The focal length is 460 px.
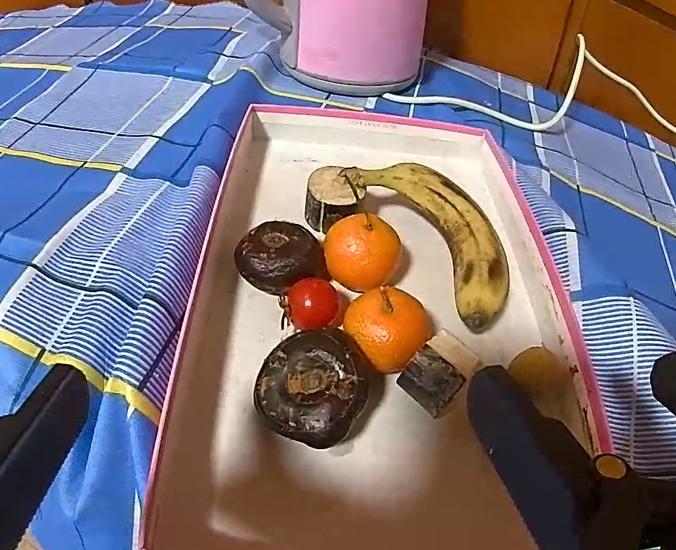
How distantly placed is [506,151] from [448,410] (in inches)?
9.86

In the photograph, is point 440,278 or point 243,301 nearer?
point 243,301

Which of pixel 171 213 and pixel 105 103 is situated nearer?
pixel 171 213

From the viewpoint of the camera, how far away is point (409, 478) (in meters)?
0.178

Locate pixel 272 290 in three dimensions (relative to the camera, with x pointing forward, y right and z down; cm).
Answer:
(22.4, -3.2, 0.8)

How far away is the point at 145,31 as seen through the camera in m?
0.483

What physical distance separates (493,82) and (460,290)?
35.5 cm

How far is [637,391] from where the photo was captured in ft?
0.683

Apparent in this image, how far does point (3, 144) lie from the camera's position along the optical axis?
0.303 m

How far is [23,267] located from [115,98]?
8.71 inches

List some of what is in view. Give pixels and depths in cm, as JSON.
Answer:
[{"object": "banana", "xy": [459, 232], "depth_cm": 25.2}, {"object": "tomato", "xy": [312, 302], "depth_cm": 20.7}, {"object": "pink-rimmed tray", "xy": [200, 295], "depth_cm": 19.9}]

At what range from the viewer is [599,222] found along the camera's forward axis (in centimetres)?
32.9

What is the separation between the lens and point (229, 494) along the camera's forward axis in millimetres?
163

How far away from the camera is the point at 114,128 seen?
331mm

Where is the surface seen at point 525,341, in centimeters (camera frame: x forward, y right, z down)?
(23.2, 10.2, 3.7)

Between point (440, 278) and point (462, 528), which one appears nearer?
point (462, 528)

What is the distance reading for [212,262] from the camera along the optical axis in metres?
0.221

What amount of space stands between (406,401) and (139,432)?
0.116 metres
